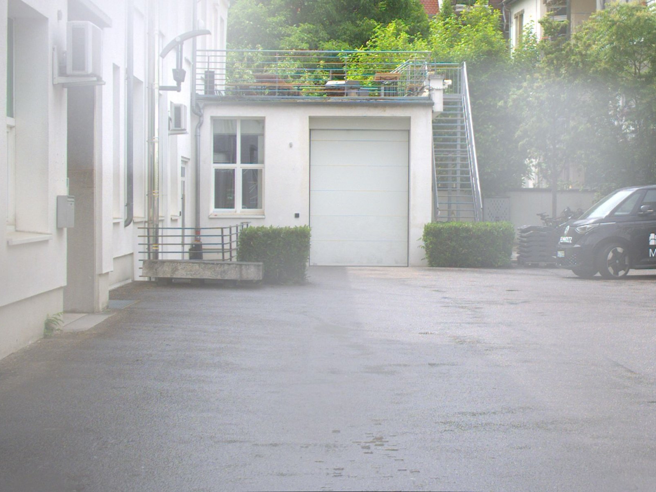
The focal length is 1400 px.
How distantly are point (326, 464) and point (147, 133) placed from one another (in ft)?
59.1

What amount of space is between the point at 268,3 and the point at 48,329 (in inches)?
1916

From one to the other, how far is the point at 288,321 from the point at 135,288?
17.1 feet

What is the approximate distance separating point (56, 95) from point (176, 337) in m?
2.63

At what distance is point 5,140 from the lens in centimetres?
1155

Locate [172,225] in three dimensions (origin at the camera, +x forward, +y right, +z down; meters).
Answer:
(27.47, -3.03, -0.40)

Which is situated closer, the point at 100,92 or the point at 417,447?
the point at 417,447

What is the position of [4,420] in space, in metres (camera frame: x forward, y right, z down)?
(8.84, -2.03, 1.09)

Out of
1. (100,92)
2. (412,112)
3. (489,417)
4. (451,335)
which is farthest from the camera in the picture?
(412,112)

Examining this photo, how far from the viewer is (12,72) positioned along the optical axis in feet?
38.8

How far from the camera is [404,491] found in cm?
675

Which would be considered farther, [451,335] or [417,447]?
[451,335]

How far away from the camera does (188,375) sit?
1107cm

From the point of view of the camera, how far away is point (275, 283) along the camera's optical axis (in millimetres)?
22607

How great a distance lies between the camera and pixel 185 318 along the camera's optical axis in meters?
16.0

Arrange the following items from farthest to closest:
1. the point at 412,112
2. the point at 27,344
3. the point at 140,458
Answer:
the point at 412,112 > the point at 27,344 > the point at 140,458

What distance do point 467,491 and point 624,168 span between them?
3652 cm

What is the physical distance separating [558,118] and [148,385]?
98.0 ft

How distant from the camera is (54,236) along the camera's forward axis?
1347 cm

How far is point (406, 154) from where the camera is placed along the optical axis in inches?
1356

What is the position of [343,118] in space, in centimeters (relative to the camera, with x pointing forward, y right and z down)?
(3433, 38, -310)

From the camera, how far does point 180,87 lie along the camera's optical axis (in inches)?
1098

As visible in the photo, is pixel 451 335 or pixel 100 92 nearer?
pixel 451 335
